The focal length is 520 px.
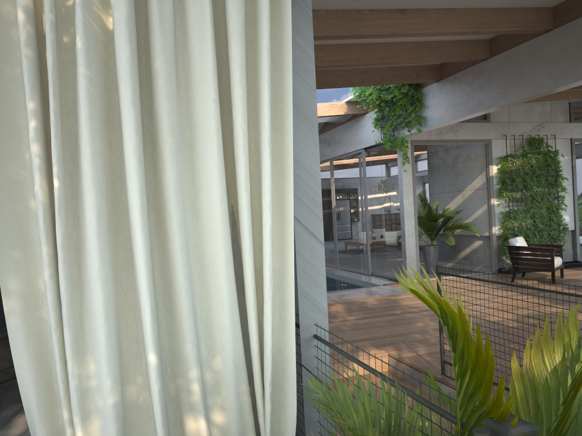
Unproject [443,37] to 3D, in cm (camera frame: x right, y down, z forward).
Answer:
(201, -238, 691)

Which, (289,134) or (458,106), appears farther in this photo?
(458,106)

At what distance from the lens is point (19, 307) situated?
189 centimetres

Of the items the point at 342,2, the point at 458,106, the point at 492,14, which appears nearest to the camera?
the point at 342,2

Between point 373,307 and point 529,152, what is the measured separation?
211 inches

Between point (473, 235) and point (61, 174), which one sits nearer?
point (61, 174)

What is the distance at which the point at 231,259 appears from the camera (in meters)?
2.09

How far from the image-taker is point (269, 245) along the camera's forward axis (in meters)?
2.10

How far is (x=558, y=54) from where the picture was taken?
612 centimetres

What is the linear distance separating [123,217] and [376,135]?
9.07 metres

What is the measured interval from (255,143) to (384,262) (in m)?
8.87

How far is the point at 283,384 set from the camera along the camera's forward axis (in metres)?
2.21

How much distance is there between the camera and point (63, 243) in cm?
182

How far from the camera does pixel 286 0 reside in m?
2.14

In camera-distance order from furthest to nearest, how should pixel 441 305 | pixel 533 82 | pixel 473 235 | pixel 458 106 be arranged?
pixel 473 235
pixel 458 106
pixel 533 82
pixel 441 305

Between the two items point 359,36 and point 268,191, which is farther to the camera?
point 359,36

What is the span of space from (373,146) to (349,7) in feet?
18.6

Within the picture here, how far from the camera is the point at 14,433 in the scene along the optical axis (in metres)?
3.62

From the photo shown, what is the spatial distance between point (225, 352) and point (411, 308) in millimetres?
5526

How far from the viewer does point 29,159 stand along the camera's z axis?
1.93 meters

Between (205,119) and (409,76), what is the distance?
22.4 feet

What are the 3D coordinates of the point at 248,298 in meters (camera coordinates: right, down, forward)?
(-0.17, 0.33, 2.12)

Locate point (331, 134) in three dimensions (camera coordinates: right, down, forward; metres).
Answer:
(0.99, -2.05, 12.80)
